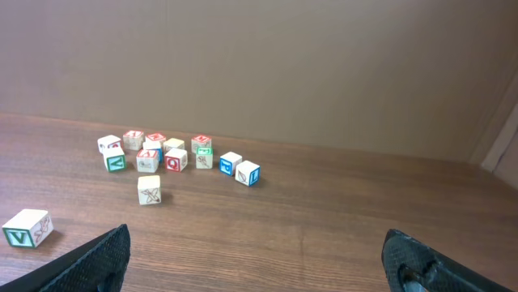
Sideways, where's the white cube @ (29, 227) compared to the fingertips? Give it in millimeters. A rough figure will do. Number only. Count right as positive.
Answer: -252
Can you tell how far the white cube @ (29, 227) is from the camera? Give it in millimeters. A rough figure will do. Number only.
Answer: 288
